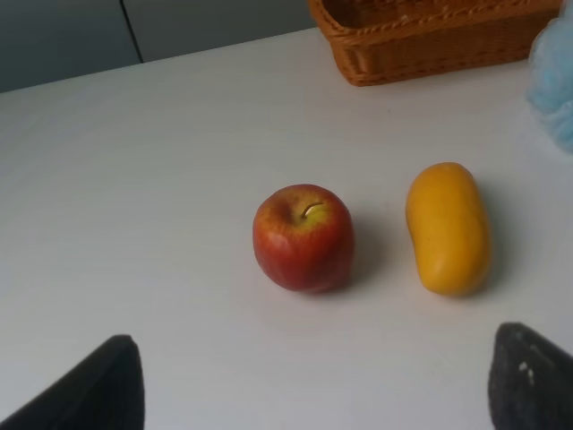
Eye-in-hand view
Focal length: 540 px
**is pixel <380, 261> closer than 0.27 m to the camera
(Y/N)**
N

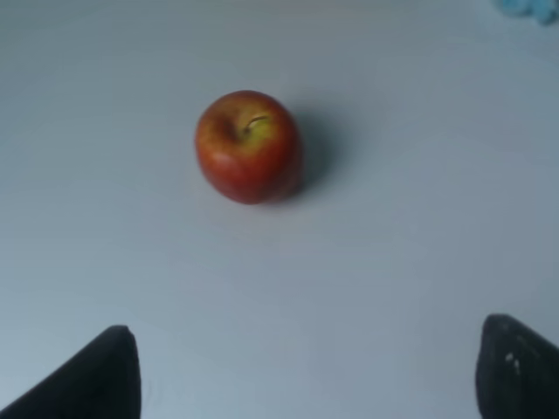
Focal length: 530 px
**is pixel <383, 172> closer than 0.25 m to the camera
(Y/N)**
N

